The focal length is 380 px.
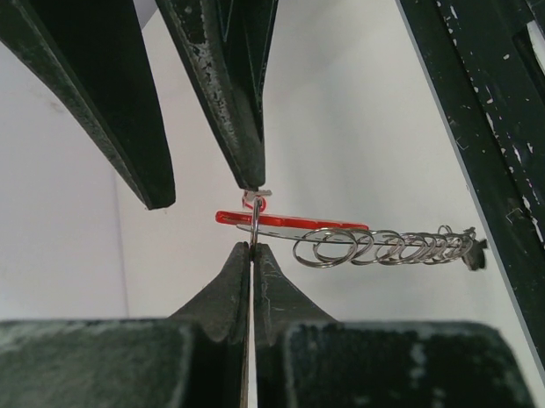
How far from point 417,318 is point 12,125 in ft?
2.721

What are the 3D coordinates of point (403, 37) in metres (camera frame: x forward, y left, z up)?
(0.407, -0.139, 0.178)

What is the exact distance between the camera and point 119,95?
0.339 feet

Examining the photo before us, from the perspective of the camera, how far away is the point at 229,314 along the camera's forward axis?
0.078 metres

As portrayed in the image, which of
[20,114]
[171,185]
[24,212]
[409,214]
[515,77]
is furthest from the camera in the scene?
[20,114]

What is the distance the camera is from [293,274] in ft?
1.607

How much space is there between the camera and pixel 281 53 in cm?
52.9

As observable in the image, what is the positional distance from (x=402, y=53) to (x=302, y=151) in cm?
16.0

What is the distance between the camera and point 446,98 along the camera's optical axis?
0.373 metres

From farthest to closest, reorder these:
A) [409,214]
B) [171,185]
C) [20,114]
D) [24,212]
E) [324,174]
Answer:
[20,114]
[24,212]
[324,174]
[409,214]
[171,185]

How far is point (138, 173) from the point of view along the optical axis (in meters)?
0.105

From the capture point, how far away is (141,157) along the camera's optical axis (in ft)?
0.354

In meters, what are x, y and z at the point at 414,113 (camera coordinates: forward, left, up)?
(0.394, -0.145, 0.093)

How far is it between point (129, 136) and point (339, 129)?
37.7 cm

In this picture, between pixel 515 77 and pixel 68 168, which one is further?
pixel 68 168

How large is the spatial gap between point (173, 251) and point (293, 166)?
1.020 ft

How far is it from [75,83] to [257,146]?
0.157ft

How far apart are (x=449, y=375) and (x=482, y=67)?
1.267ft

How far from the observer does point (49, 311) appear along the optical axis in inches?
27.12

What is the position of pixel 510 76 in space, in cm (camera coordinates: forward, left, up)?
(33.1, -20.4, 11.0)

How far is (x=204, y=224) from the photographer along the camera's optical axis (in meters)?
0.630

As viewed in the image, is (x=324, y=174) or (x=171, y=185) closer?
(x=171, y=185)

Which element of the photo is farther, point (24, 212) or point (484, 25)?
point (24, 212)
